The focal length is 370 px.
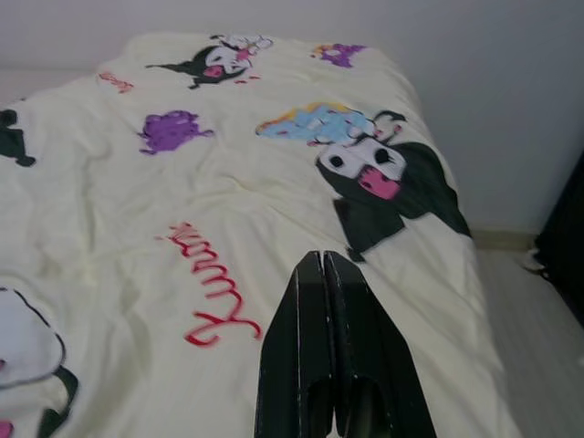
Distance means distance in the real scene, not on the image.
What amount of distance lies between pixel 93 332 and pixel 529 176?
983mm

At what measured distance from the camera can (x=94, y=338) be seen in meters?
0.225

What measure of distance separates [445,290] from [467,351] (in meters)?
0.047

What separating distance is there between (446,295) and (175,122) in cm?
41.3

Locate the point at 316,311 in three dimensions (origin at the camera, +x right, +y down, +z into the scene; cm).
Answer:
(0.5, 2.0, 8.1)

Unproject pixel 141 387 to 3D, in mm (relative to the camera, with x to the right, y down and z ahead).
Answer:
(-82, 93, 205)

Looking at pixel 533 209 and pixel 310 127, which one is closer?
pixel 310 127

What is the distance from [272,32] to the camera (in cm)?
81.9

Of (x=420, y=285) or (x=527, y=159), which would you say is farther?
(x=527, y=159)

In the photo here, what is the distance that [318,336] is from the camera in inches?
2.97

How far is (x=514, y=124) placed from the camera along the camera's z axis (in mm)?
850

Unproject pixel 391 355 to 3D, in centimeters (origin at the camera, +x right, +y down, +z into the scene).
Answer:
(2.0, 2.7, 7.3)

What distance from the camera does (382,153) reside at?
1.328 ft

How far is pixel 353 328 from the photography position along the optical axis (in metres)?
0.075

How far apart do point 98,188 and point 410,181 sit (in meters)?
0.318

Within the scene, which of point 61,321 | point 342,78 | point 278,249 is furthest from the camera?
point 342,78

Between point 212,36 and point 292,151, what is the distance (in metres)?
0.526

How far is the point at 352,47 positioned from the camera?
28.81 inches

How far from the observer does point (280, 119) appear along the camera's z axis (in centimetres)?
50.2

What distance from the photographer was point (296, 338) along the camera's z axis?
76mm

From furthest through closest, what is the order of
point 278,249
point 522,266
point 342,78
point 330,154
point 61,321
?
1. point 522,266
2. point 342,78
3. point 330,154
4. point 278,249
5. point 61,321

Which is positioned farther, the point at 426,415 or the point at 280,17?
the point at 280,17

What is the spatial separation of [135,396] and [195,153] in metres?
0.304
